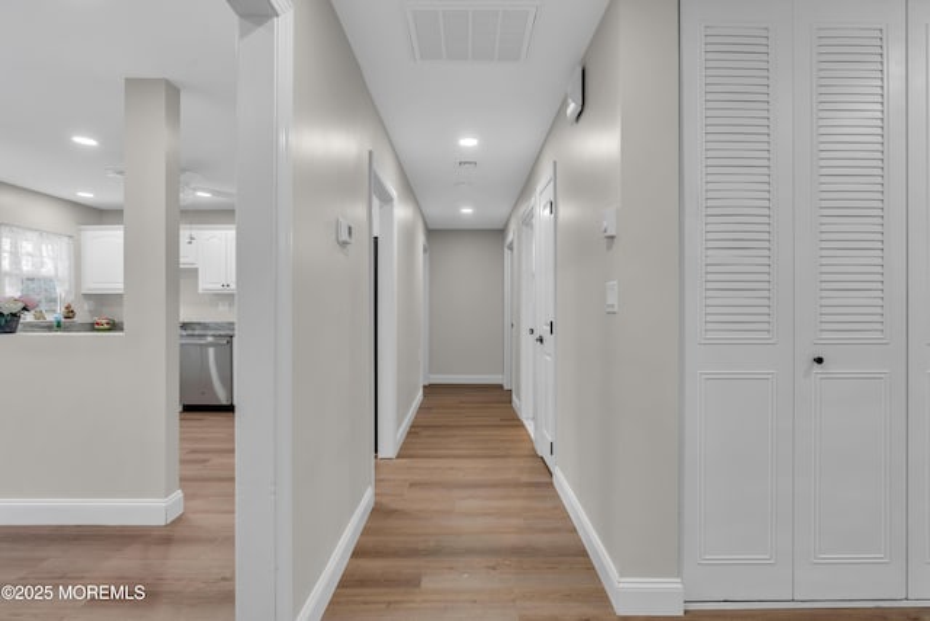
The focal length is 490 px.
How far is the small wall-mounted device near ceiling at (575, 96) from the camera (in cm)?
256.1
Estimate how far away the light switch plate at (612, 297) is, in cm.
204.7
